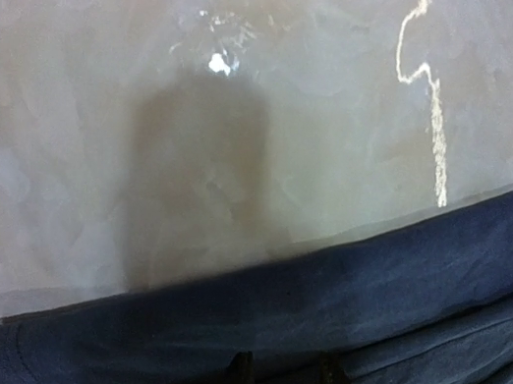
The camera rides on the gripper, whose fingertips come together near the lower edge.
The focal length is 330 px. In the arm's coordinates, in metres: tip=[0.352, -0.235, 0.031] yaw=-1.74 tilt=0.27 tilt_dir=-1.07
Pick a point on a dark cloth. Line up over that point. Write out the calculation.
Dark cloth: at (459, 317)
Going straight down, the gripper lands at: (270, 322)
Offset right in the picture ≈ 0.090 m
Offset up in the picture ≈ -0.018 m
Picture right, in the arm's axes = (cos(yaw), sin(yaw)) = (cos(-1.74), sin(-1.74)) = (-0.168, -0.986)
Picture up, in the arm's axes = (-sin(yaw), cos(yaw)) = (0.986, -0.168)
Move = offset right · picture right + offset up · picture up = 0.090 · (-0.168, -0.986) + (-0.018) · (0.986, -0.168) = (-0.033, -0.086) m
Target = tip + move = (0.352, -0.235) + (-0.033, -0.086) = (0.319, -0.321) m
Length of the move = √((-0.033)² + (-0.086)²) = 0.092 m
Lined up already (within 0.02 m)? 0.092 ≥ 0.02, so no
